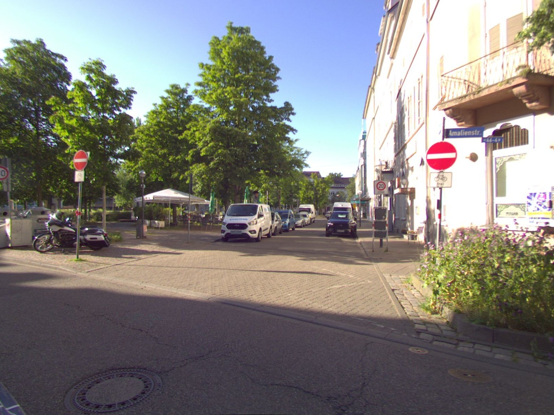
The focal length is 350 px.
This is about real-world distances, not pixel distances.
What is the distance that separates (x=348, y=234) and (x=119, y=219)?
2487cm

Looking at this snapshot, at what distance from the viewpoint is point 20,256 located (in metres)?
10.4

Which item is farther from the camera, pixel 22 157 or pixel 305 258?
pixel 22 157

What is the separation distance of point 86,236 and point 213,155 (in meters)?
12.3

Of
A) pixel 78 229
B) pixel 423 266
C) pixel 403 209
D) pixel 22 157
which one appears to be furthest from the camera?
pixel 403 209

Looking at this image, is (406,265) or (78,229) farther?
(78,229)

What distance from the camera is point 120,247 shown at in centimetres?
1262

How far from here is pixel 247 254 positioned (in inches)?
458

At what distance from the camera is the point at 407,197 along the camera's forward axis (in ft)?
70.5

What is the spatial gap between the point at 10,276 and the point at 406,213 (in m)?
21.2

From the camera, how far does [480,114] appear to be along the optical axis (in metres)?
11.2

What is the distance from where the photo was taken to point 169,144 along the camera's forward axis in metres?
26.5

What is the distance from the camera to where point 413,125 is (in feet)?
66.1

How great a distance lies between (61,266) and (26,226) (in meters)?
5.65

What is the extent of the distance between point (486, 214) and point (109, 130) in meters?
13.9

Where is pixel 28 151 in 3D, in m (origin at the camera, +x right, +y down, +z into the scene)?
(-13.24, -2.89, 17.74)

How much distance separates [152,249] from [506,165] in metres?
12.1

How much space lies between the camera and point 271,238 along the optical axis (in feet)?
60.0

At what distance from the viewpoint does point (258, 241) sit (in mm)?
16298

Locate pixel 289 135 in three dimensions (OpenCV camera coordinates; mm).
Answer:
(953, -5640, 27847)

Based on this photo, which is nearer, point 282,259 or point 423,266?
point 423,266

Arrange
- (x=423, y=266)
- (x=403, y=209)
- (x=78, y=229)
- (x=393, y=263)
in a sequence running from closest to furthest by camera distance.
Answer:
(x=423, y=266)
(x=393, y=263)
(x=78, y=229)
(x=403, y=209)

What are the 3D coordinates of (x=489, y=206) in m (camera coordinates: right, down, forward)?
(6.50, -0.03, 11.00)
